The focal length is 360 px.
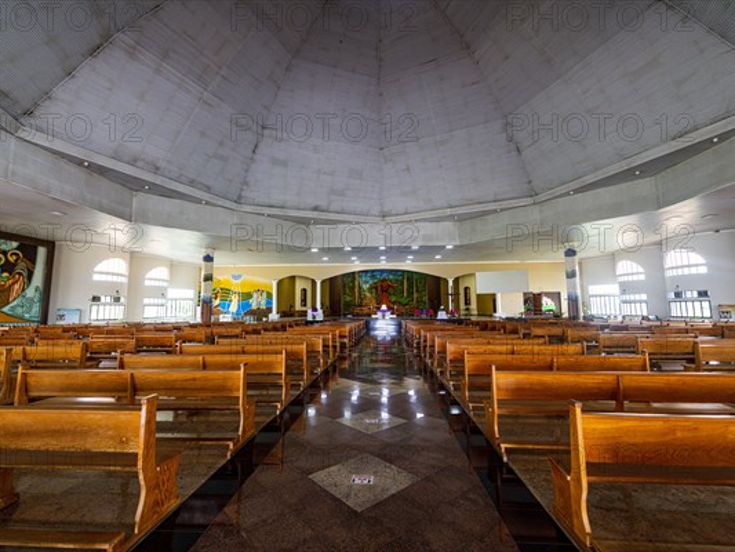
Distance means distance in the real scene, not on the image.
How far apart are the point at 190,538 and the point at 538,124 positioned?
1198 cm

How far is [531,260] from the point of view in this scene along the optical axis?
20.4 meters

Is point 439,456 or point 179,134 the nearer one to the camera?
point 439,456

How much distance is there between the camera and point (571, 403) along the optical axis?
144 centimetres

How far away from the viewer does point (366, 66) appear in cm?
1089

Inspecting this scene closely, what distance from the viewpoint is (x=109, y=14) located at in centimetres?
730

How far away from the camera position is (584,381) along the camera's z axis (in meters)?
2.42

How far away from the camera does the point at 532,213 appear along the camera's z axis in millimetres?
12665

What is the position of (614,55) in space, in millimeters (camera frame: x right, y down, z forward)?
(5672, -5051, 8234)

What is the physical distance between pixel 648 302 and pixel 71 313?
2498 centimetres

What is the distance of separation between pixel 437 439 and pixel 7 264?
1626 cm

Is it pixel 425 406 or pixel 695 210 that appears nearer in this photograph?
pixel 425 406

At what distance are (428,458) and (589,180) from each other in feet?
34.9

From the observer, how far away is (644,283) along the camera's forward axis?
656 inches

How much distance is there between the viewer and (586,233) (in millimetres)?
13012

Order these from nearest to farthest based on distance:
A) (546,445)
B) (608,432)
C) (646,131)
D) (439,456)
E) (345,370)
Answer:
1. (608,432)
2. (546,445)
3. (439,456)
4. (345,370)
5. (646,131)

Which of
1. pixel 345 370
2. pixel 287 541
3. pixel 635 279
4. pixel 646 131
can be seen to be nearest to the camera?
pixel 287 541

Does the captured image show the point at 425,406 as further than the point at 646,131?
No

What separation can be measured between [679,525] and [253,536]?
6.69ft

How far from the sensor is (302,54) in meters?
10.4

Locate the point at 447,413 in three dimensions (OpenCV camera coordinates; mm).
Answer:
(867, 1486, 3872)

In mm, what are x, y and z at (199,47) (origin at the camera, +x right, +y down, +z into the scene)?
(-4114, -5585, 8720)

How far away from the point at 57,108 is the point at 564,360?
10710 mm
